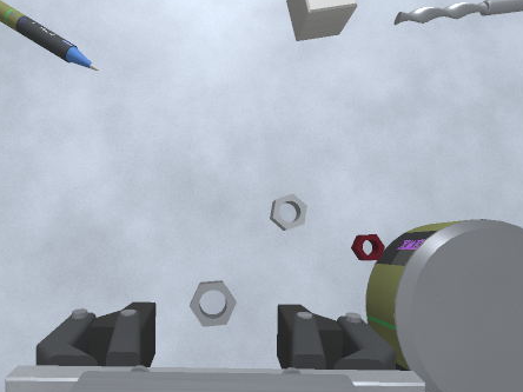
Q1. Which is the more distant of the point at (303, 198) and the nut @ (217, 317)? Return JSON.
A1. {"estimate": "point at (303, 198)"}

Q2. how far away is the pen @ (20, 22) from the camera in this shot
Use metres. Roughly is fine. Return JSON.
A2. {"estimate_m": 0.16}

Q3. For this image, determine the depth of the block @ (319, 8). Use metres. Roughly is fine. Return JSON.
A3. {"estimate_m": 0.17}

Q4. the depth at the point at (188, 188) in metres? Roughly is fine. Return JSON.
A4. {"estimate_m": 0.17}

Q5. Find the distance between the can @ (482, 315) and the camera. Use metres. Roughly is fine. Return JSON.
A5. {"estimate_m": 0.15}

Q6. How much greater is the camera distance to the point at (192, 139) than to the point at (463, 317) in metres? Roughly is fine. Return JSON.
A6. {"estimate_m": 0.03}

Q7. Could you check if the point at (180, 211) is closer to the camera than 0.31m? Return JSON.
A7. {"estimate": true}

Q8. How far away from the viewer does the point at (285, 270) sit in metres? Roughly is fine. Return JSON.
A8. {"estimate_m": 0.18}

